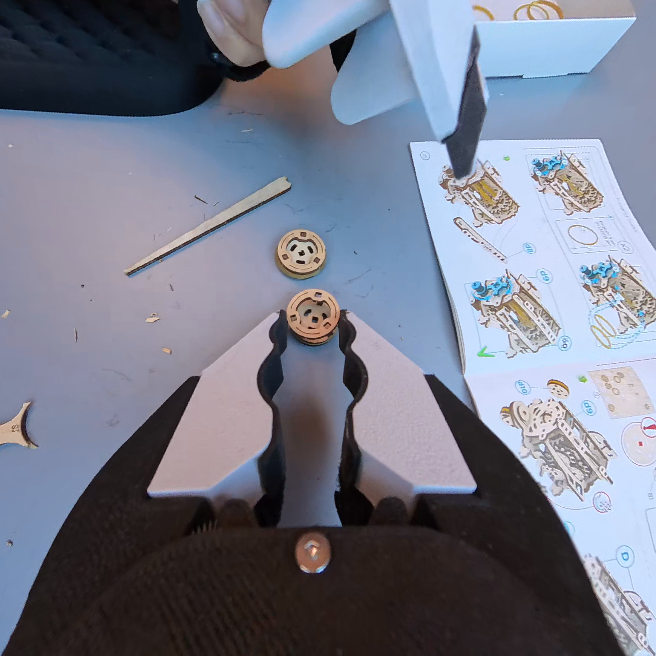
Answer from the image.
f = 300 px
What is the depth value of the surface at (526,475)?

Its depth is about 6.6 centimetres.

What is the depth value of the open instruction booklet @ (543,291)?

Its depth is about 18.2 centimetres.

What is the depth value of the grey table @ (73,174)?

Its depth is about 17.0 centimetres.

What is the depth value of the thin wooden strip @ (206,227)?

Its depth is about 16.9 centimetres.

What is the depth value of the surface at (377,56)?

Its depth is about 13.4 centimetres.

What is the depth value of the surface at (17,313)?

Its depth is about 14.5 centimetres.

